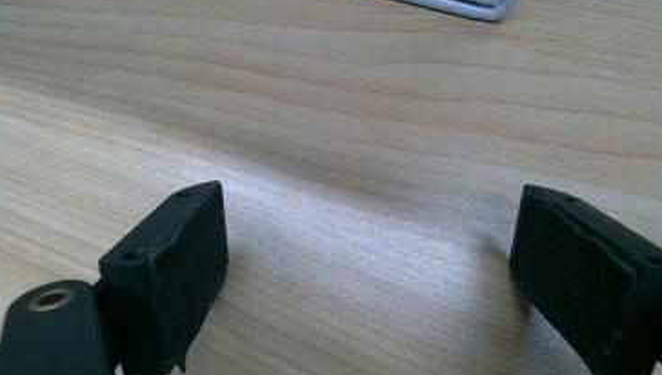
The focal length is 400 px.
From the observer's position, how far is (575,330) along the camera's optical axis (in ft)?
0.228

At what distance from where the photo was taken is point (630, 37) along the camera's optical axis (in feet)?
0.469

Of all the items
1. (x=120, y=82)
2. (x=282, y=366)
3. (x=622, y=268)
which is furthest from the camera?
(x=120, y=82)

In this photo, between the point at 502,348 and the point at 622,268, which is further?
the point at 502,348

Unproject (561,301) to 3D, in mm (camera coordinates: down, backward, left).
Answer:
(22, -74, -44)

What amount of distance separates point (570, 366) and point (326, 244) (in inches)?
2.56

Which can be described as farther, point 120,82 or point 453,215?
point 120,82

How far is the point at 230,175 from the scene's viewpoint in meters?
0.116

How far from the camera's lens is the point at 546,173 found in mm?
115

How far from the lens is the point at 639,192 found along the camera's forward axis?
11.2 cm

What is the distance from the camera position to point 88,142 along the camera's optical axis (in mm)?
122

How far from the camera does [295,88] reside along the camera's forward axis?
0.132 meters

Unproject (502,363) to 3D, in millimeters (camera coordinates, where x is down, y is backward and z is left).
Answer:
(41, -91, -40)

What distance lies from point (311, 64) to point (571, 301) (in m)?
0.105

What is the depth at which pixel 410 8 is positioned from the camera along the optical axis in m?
0.151

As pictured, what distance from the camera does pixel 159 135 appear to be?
12.3cm

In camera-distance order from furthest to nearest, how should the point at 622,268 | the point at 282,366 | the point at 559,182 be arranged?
1. the point at 559,182
2. the point at 282,366
3. the point at 622,268

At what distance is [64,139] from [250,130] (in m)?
0.057

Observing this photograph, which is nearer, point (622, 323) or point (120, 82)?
point (622, 323)

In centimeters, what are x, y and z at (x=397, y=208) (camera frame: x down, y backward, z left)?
(0.6, -11.1, -1.9)

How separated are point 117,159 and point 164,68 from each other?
0.038 metres

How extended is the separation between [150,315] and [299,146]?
0.229 feet

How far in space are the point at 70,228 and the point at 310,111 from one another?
7.6 centimetres
